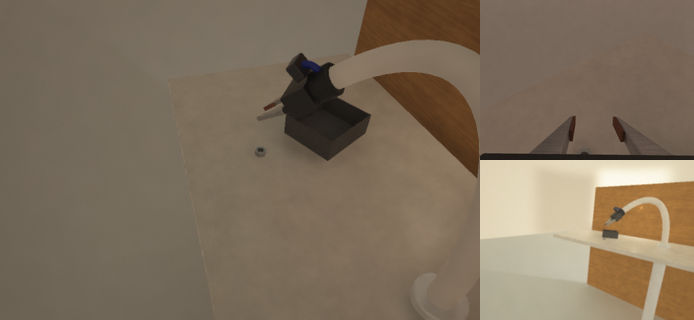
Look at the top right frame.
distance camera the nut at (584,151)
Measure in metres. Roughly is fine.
The nut at (584,151) sits about 0.23 metres away.
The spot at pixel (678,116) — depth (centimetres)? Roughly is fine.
I'd estimate 30 centimetres.
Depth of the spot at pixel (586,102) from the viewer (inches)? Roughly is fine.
I'd say 12 inches.
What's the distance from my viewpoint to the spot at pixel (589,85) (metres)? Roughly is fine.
It's 0.34 metres away.
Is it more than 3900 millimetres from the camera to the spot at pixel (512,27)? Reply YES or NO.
NO
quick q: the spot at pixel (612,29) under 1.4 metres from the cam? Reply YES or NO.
NO
